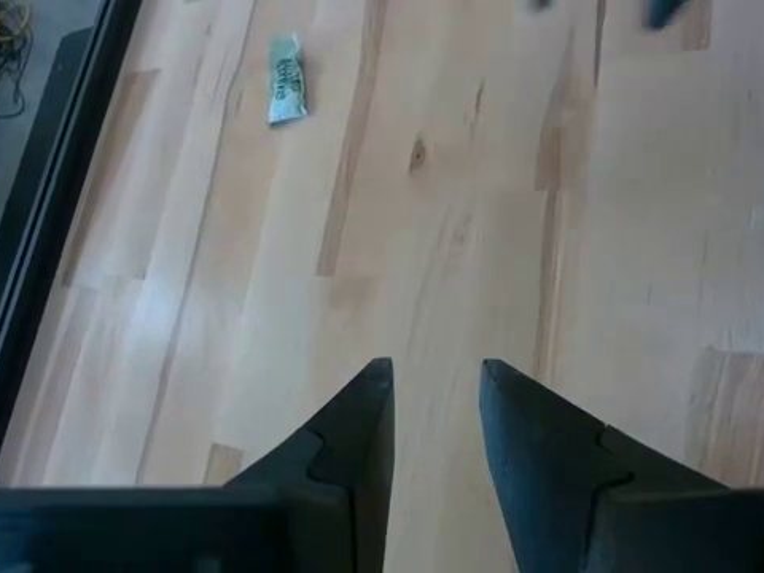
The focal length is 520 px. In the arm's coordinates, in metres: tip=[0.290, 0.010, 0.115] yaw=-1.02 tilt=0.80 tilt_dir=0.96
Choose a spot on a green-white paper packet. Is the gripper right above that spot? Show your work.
Green-white paper packet: pixel (285, 50)
Going straight down, the gripper lands at: (525, 433)
Error right in the picture ≈ -0.123 m
Error up in the picture ≈ 0.236 m
Picture right, in the arm's axes = (cos(yaw), sin(yaw)) = (cos(-1.02), sin(-1.02)) = (0.523, -0.852)
Picture up, in the arm's axes = (-sin(yaw), cos(yaw)) = (0.852, 0.523)
Move = error right * picture right + error up * picture up = -0.123 * (0.523, -0.852) + 0.236 * (0.852, 0.523) = (0.137, 0.228) m
New position = tip + move = (0.290, 0.010) + (0.137, 0.228) = (0.427, 0.238) m
Distance to move = sqrt(0.137^2 + 0.228^2) = 0.266 m
Lined up (within 0.02 m)? 0.266 >= 0.02, so no
